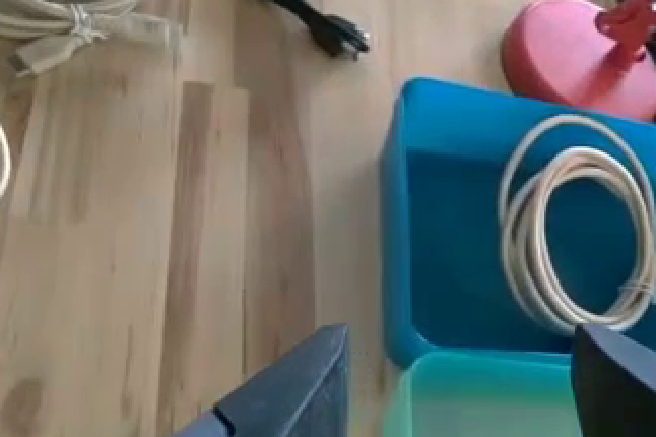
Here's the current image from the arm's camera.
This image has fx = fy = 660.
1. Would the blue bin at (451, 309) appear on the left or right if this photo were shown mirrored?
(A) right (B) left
(B)
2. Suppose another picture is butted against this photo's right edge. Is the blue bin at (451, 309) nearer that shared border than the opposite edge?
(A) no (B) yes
(B)
